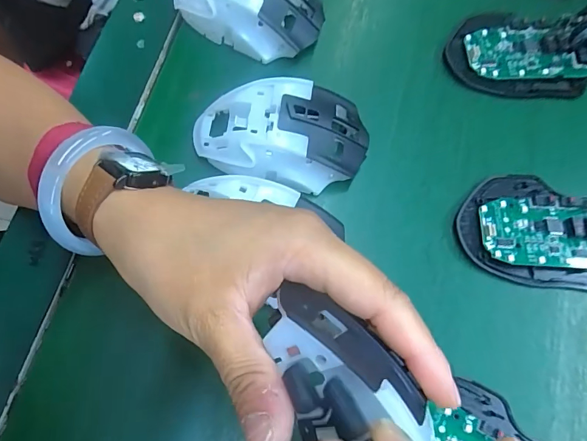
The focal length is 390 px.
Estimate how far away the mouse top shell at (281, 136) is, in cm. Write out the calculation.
Opposite edges: (198, 116), (365, 158)
Real size: about 11.6 cm
Size in the image = sqrt((365 - 198)^2 + (158 - 116)^2) = 172 px
Depth = focal length * real size / size in the image = 390 * 11.6 / 172 = 26.3 cm
